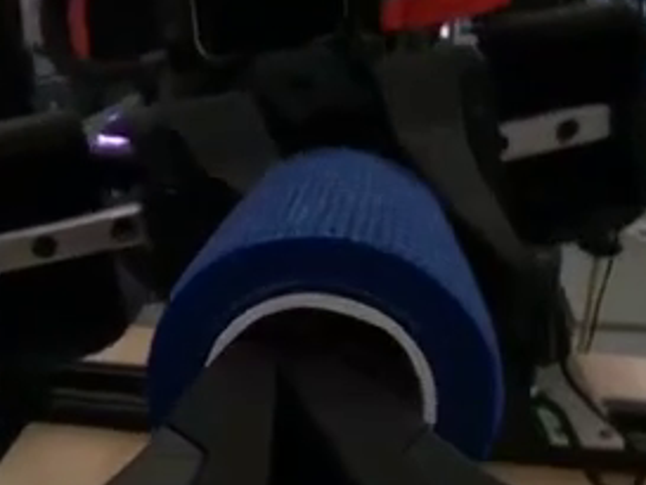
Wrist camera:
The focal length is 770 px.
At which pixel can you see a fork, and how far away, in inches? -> No fork visible.
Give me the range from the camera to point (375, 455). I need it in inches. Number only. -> 2.8
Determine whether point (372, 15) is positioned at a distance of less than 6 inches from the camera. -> Nope.
